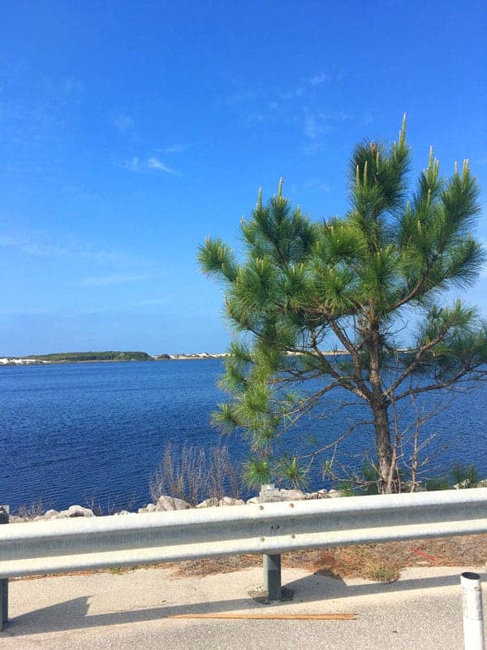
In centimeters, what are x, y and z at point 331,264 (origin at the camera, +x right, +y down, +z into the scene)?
(96, -66, 605)

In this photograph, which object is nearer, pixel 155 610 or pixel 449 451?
pixel 155 610

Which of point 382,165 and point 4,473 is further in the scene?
point 4,473

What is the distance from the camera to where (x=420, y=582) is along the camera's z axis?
4004 millimetres

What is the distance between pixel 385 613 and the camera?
355cm

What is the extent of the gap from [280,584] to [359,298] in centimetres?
322

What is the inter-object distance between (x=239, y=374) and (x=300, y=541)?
3.50 m

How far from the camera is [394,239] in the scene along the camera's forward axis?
6582mm

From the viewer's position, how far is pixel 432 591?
387 cm

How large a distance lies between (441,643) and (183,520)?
165 centimetres

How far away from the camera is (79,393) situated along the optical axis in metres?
55.4

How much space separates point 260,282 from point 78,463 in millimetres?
15480

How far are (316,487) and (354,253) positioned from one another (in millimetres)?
8399

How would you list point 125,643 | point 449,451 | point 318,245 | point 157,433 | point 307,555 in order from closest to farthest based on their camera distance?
point 125,643
point 307,555
point 318,245
point 449,451
point 157,433

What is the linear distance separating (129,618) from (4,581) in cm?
81

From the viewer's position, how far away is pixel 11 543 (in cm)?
330

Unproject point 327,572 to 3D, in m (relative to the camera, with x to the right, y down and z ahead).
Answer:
(0.64, 1.89, 4.24)

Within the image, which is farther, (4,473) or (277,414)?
(4,473)

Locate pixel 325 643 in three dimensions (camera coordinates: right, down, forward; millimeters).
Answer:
(474, 1834, 3186)

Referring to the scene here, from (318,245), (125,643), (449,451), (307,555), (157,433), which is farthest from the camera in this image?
(157,433)

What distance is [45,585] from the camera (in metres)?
4.14

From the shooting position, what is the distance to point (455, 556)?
4.59m

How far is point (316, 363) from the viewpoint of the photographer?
7082 mm
